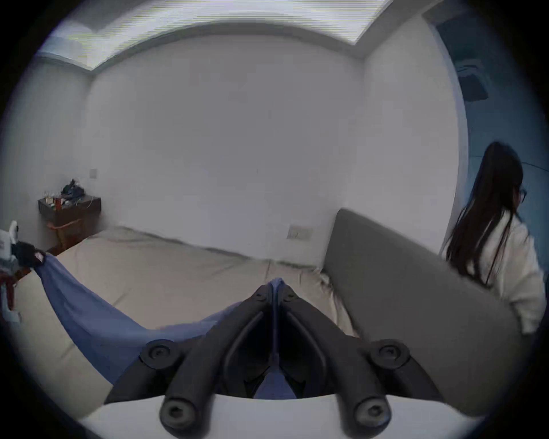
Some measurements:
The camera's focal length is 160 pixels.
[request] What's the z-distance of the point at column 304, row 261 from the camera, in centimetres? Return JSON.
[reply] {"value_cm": 129.2}
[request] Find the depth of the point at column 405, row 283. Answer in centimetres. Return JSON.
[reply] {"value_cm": 43.8}
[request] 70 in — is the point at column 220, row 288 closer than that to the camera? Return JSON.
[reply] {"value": true}
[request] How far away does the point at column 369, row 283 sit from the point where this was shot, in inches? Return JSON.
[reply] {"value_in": 25.7}
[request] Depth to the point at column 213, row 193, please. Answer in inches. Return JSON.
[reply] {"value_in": 43.8}
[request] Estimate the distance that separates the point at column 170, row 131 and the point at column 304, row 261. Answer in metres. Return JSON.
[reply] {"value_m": 1.495}
